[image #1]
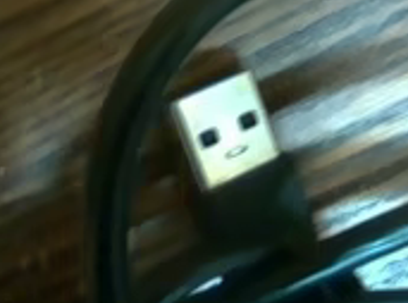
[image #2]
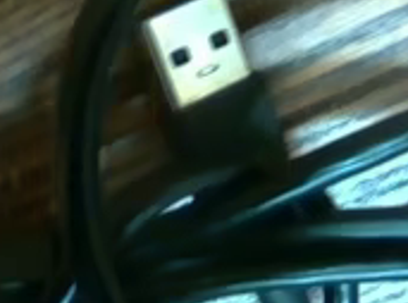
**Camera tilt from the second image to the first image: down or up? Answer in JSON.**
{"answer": "up"}

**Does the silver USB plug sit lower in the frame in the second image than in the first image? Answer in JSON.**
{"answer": "no"}

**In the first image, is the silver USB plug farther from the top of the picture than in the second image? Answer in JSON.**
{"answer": "yes"}

